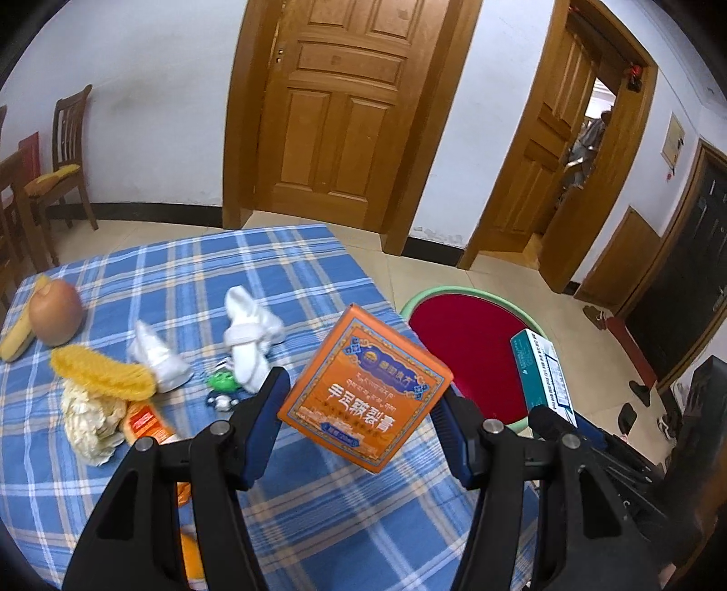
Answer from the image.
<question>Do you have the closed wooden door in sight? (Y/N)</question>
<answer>Y</answer>
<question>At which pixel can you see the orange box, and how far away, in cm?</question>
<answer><364, 391>, 9 cm</answer>
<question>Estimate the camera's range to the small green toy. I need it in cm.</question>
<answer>20 cm</answer>
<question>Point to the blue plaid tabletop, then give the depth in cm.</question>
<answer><318, 509>, 16 cm</answer>
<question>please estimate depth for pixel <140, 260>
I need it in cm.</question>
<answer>29 cm</answer>
